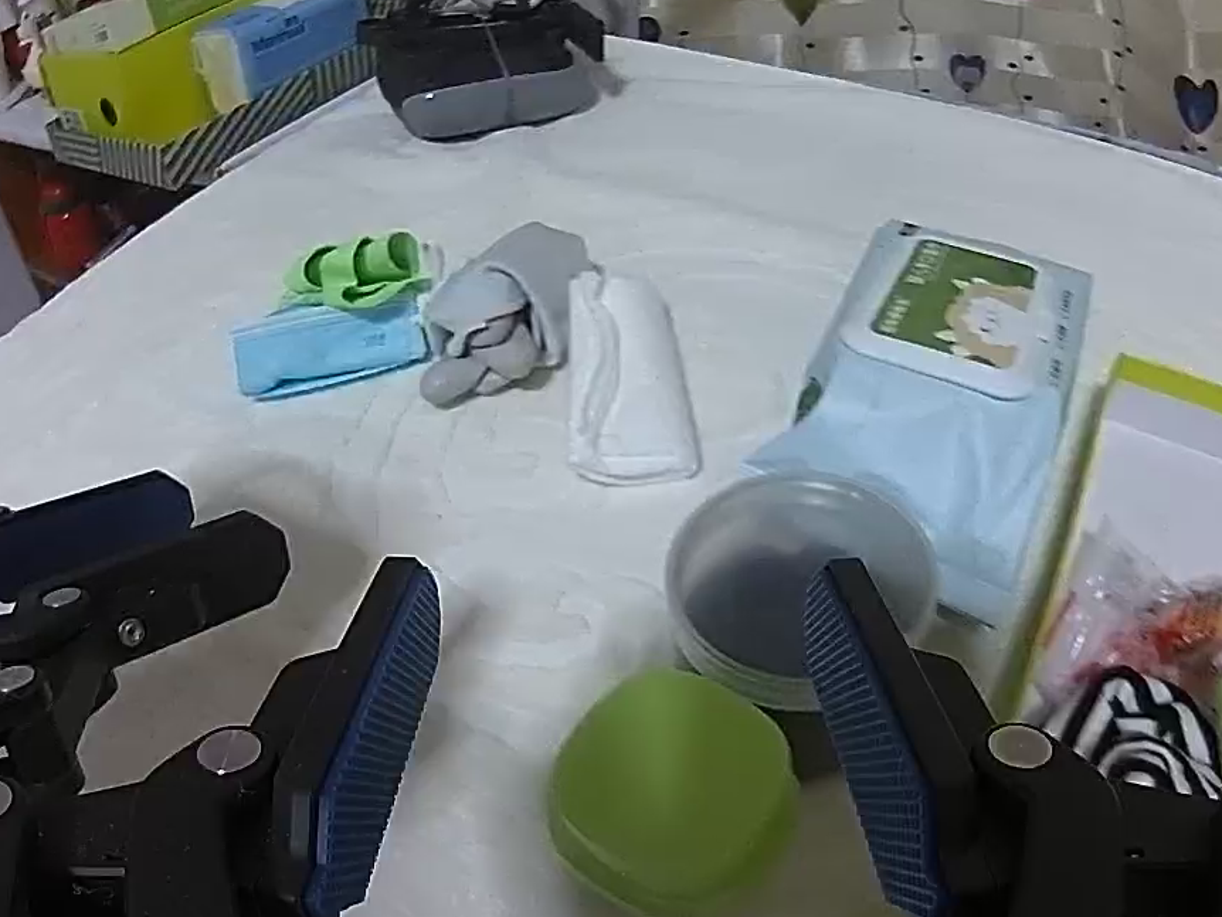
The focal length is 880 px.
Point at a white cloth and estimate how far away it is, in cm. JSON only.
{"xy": [631, 423], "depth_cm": 31.5}
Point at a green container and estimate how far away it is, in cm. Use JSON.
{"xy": [671, 787], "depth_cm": 16.9}
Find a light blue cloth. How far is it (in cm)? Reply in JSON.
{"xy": [954, 455], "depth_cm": 24.0}
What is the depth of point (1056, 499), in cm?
27.6
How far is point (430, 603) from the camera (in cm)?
11.6
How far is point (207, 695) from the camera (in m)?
0.252
